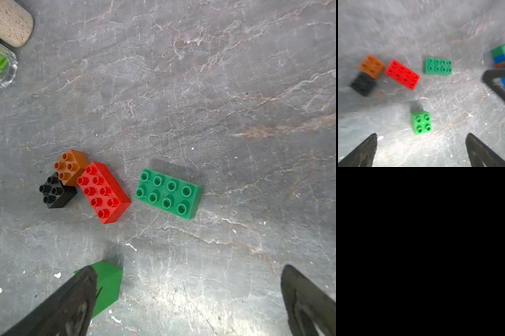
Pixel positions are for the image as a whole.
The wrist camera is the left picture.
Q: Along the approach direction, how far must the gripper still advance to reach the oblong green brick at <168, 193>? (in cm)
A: Approx. 9.3 centimetres
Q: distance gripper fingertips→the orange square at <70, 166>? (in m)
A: Approx. 0.208 metres
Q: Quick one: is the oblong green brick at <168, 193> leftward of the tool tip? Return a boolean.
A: True
